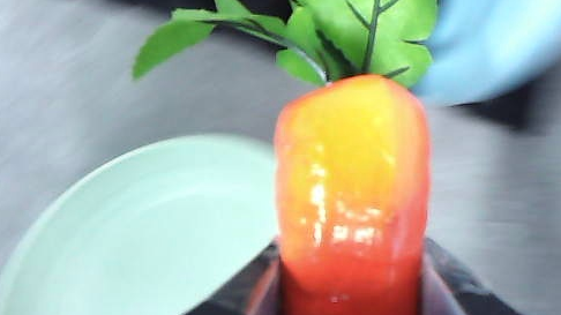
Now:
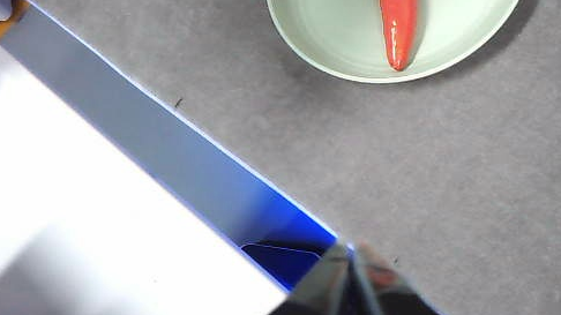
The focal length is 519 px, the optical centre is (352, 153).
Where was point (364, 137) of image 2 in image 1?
out of view
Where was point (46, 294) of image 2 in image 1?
out of view
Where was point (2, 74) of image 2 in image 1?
out of view
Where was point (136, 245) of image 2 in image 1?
out of view
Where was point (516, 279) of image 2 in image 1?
out of view
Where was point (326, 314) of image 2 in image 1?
on the gripper
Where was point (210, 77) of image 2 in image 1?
out of view
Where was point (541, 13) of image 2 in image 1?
out of view
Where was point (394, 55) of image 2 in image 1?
out of view
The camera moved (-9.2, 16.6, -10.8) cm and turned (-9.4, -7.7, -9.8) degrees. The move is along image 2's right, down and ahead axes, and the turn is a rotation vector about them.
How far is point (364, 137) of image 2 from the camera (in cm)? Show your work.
In image 1: out of view, so can't triangulate
Depth by eye ≈ 38.0 cm
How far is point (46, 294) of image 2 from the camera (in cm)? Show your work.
In image 1: out of view, so can't triangulate
Depth by eye ≈ 39.9 cm
